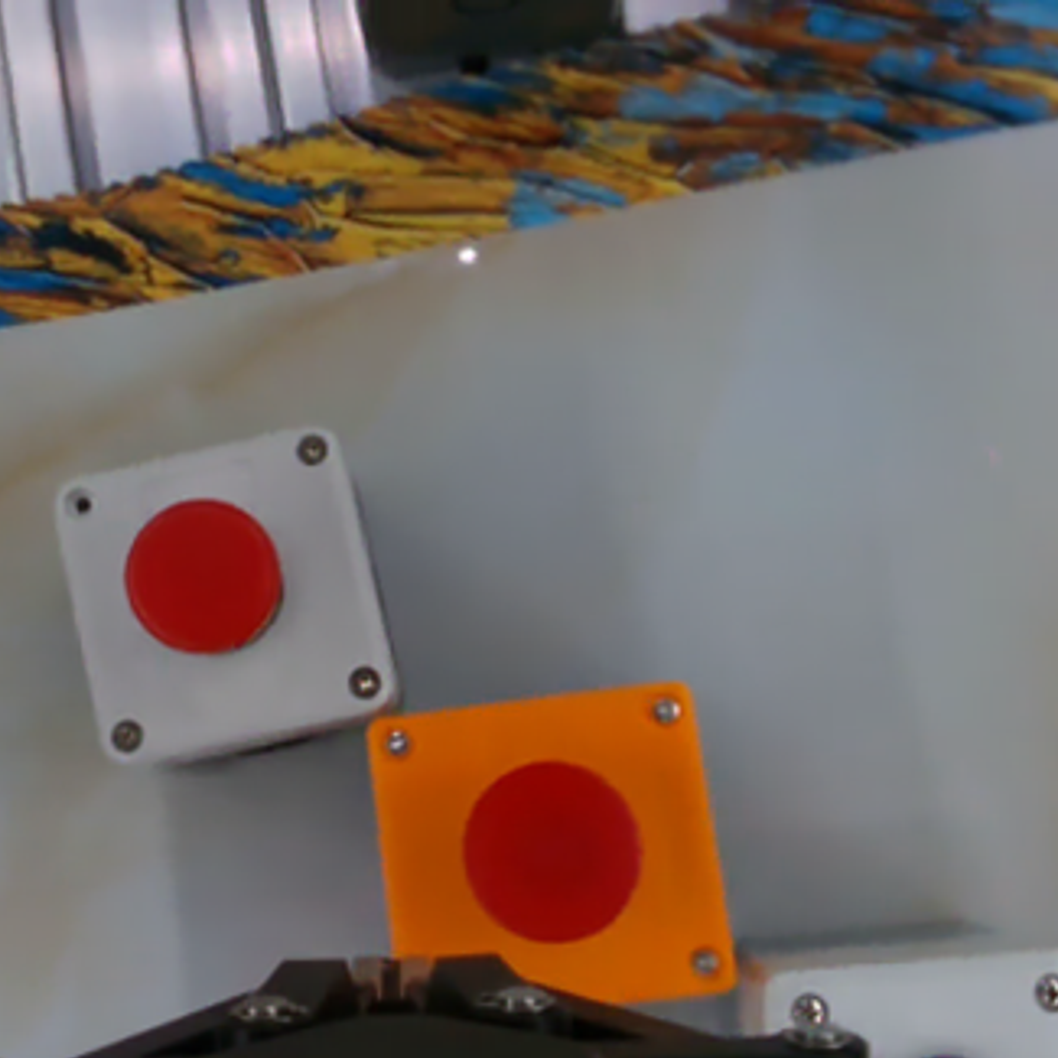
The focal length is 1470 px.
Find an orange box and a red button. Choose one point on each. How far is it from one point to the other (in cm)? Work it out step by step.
Orange box: at (545, 825), depth: about 32.7 cm
Red button: at (206, 568), depth: about 32.8 cm
Difference in the image plane: about 9.5 cm
Depth difference = 32.8 - 32.7 = 0.1 cm
Total distance = sqrt(difference in the image plane^2 + depth difference^2) = sqrt(9.5^2 + 0.1^2) = 9.5 cm
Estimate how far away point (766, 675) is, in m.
0.412
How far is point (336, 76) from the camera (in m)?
0.443
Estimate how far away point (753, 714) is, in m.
0.412
